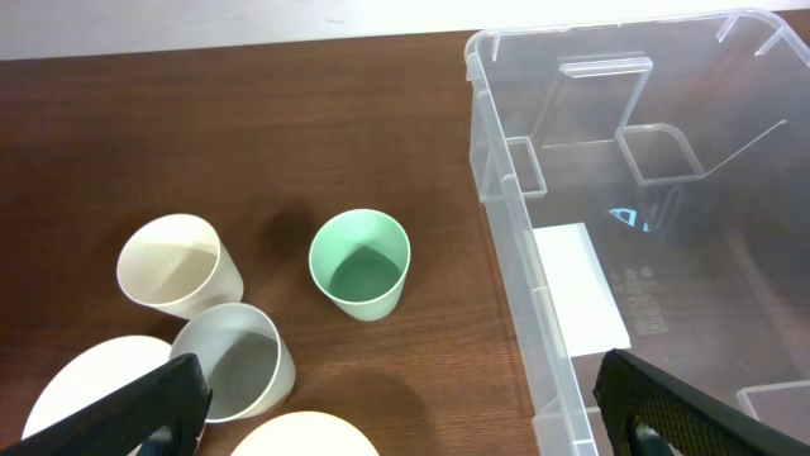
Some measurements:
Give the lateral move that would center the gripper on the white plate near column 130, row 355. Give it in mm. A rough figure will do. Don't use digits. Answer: left by two hundred twenty millimetres
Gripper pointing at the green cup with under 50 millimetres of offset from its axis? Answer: no
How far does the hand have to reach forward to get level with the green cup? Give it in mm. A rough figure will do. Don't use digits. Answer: two hundred fifty-four millimetres
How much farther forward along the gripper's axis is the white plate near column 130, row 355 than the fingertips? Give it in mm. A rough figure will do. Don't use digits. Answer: one hundred seventy-seven millimetres
